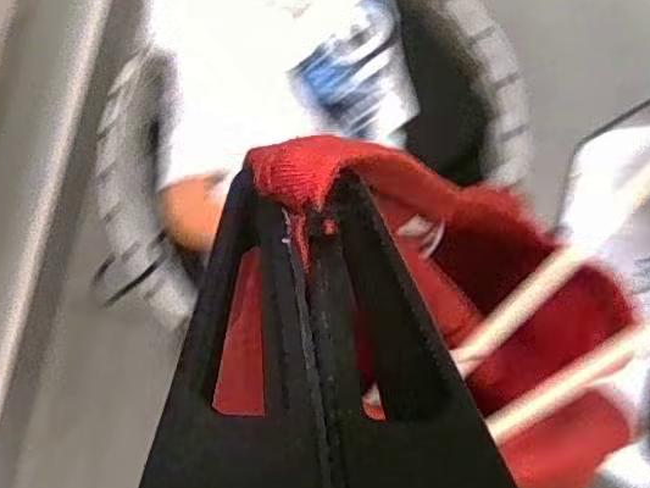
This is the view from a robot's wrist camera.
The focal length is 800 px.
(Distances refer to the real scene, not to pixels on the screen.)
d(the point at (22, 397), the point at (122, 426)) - 14.5cm
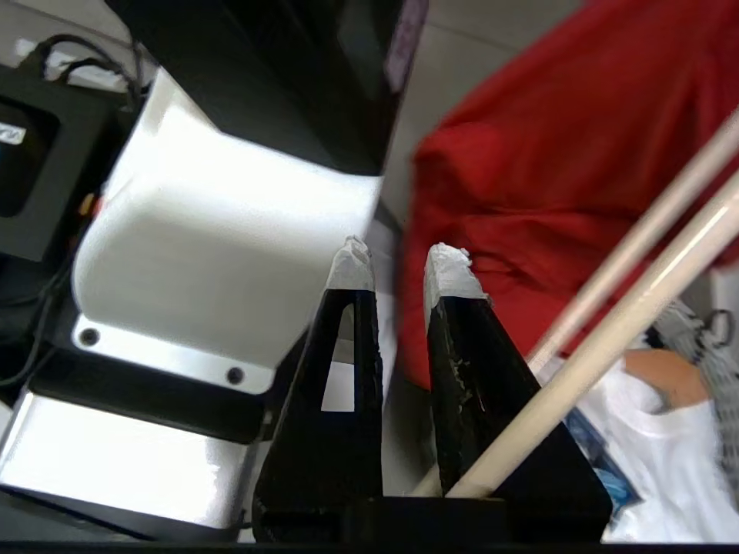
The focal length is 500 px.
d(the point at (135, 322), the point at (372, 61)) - 23.0cm
